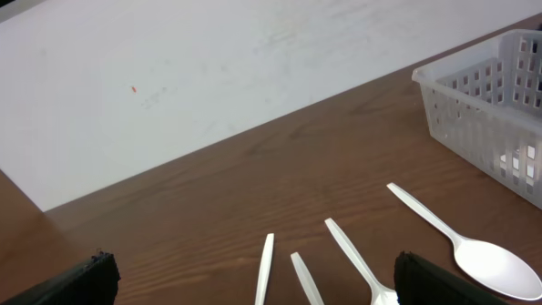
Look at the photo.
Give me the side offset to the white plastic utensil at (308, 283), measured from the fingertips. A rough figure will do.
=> 5 cm right
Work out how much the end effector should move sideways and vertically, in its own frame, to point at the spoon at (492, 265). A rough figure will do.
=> 18 cm right, 9 cm down
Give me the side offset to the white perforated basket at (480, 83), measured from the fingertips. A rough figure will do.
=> 27 cm right
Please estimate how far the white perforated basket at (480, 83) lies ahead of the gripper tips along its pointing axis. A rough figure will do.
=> roughly 29 cm
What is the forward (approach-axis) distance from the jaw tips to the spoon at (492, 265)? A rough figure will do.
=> roughly 9 cm
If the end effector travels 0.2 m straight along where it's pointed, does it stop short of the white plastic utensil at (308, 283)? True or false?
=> false
